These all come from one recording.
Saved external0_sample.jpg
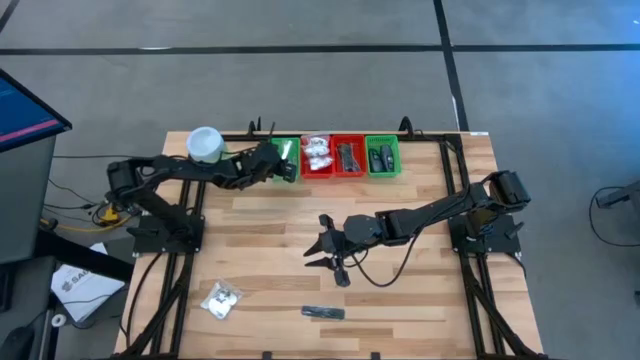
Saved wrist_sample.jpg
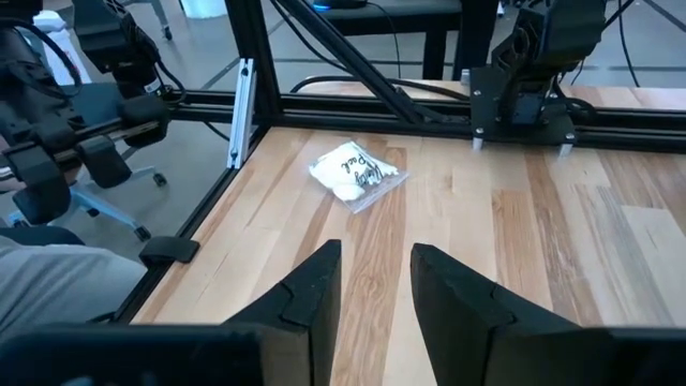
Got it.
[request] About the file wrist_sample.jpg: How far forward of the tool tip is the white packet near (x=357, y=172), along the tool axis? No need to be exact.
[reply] Approx. 12 in.
